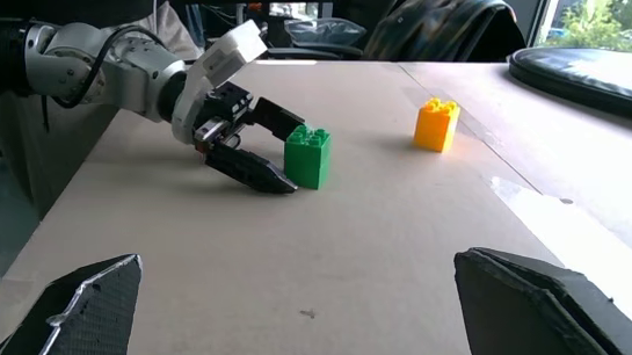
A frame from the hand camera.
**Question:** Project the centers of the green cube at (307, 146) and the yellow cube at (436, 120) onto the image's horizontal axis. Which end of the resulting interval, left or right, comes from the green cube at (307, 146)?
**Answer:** left

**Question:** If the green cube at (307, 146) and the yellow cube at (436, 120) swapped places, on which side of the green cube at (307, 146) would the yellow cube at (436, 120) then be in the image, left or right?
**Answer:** left

